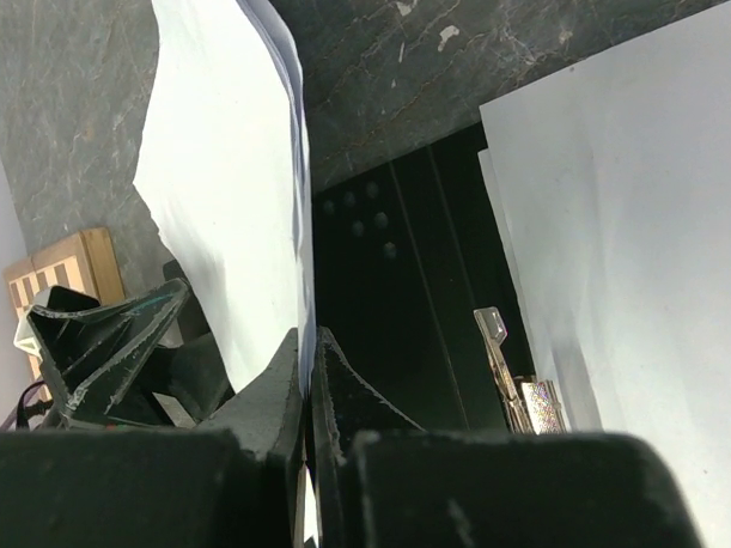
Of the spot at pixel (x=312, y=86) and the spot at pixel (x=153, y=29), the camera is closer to the spot at pixel (x=312, y=86).
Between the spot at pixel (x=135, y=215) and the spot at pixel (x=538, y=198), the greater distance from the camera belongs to the spot at pixel (x=135, y=215).
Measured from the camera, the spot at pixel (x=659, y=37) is 17.0 centimetres away.
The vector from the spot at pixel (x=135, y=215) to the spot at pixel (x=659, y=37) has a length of 36.4 centimetres.
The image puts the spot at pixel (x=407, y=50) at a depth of 22.6 centimetres.
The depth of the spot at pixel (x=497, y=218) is 21.5 centimetres.
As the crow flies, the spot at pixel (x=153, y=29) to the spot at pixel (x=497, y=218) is 27.2 centimetres.
